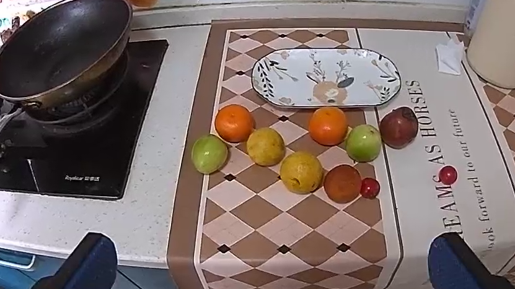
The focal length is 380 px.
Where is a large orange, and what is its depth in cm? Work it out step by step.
Location: (328, 124)
Edges: (308, 126), (347, 126)
Apparent size = 347 - 308 = 39 px
Actual size ≈ 6.3 cm
Distance = focal length × actual size / apparent size = 380 × 6.3 / 39 = 61.4 cm
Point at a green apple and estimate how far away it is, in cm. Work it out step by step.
Location: (362, 143)
Edges: (363, 124), (363, 162)
Apparent size = 162 - 124 = 38 px
Actual size ≈ 5.9 cm
Distance = focal length × actual size / apparent size = 380 × 5.9 / 38 = 59.0 cm
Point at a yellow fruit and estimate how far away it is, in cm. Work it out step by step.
Location: (300, 171)
Edges: (291, 154), (312, 192)
Apparent size = √((312 - 291)² + (192 - 154)²) = 43 px
Actual size ≈ 6.3 cm
Distance = focal length × actual size / apparent size = 380 × 6.3 / 43 = 55.7 cm
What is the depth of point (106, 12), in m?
0.704
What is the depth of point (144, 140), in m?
0.645
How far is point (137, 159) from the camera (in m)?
0.618
